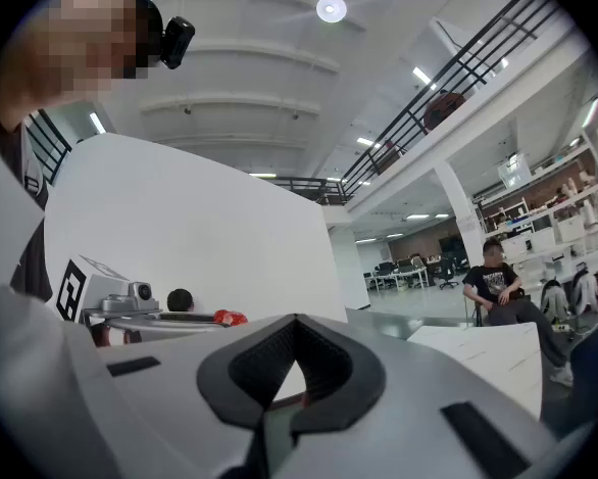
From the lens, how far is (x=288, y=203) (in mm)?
1670

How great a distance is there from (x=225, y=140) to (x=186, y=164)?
13.888 feet

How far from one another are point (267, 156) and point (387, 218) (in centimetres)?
494.9

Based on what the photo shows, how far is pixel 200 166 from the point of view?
1389 mm

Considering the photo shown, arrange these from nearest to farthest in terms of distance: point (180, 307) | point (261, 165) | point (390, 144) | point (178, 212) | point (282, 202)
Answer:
point (180, 307)
point (178, 212)
point (282, 202)
point (390, 144)
point (261, 165)

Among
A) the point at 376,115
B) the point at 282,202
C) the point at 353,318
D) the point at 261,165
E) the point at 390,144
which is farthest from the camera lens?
the point at 261,165

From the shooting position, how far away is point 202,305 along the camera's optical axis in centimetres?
104.2

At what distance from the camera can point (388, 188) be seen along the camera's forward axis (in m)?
2.690

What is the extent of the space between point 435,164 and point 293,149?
5079 millimetres

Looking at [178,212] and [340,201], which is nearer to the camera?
[178,212]

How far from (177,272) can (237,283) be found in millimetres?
502

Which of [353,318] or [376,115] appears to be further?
[376,115]

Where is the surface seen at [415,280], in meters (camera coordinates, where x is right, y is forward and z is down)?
(4.766, 5.309, 1.656)

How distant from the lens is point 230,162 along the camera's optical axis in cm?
558.1

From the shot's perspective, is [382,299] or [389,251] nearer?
[382,299]

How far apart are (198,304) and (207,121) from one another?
5.330 metres

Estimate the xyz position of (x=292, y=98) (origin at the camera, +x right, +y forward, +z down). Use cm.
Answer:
(-20.2, 361.1, -411.4)

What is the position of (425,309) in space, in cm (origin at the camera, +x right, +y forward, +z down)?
(289.0, 277.1, 161.0)

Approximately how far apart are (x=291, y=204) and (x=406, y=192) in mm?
2682

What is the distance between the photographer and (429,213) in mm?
4648

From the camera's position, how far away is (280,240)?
148.7 cm

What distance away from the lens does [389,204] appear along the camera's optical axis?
3647 mm

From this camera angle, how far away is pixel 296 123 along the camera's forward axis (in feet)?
14.741
